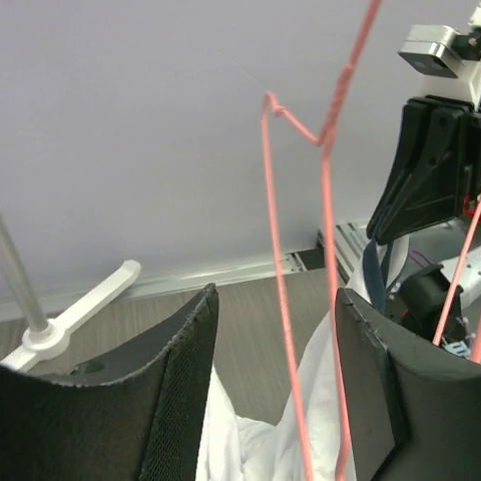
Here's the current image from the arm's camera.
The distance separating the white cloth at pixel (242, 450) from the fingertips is forty-four centimetres.
